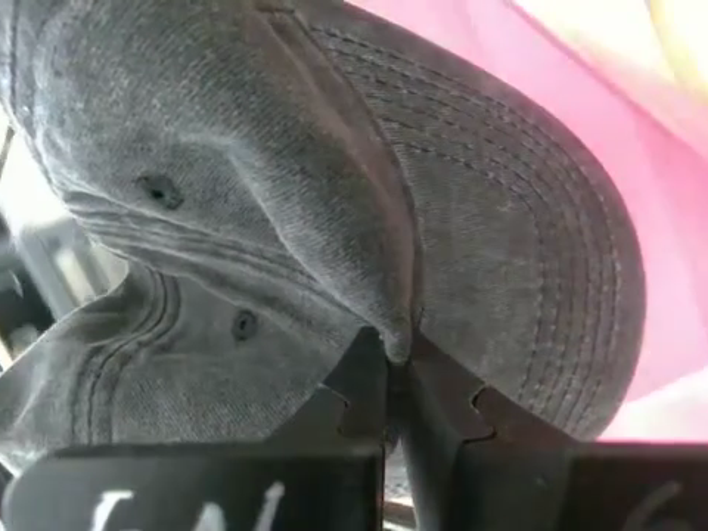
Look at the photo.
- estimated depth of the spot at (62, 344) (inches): 5
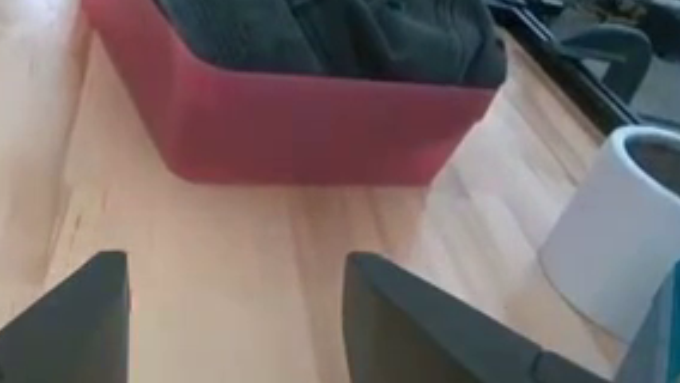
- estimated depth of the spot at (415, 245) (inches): 16
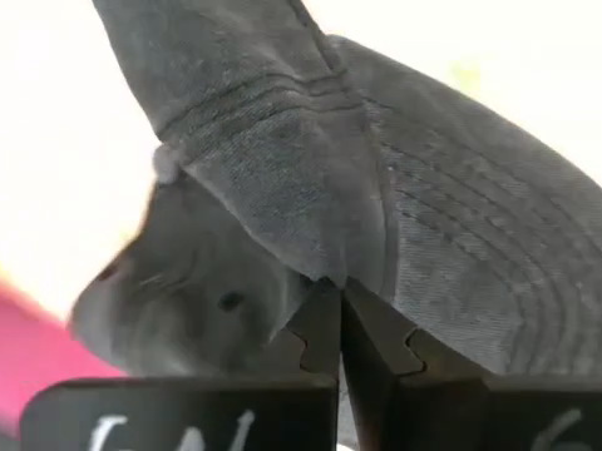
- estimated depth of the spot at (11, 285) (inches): 9
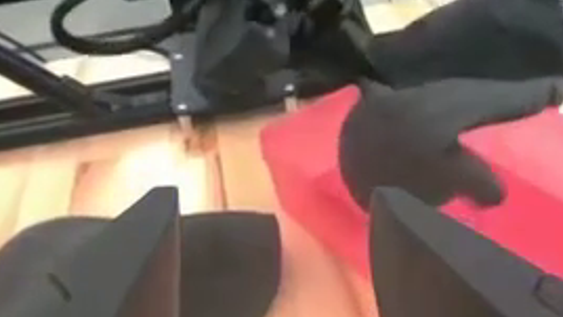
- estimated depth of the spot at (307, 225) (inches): 21
